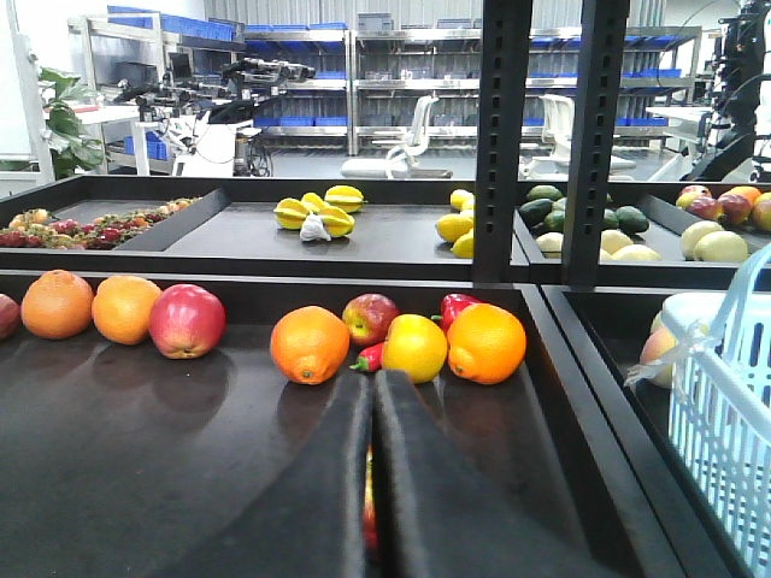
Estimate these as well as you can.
Advance the TCP 0.6m along its approach direction: would it remain short of the basket at (721, 382)?
[a] No
[b] Yes
Answer: a
Sideways adjustment for the basket at (721, 382)?
[a] 0.257m to the left
[b] 0.257m to the right
Answer: b
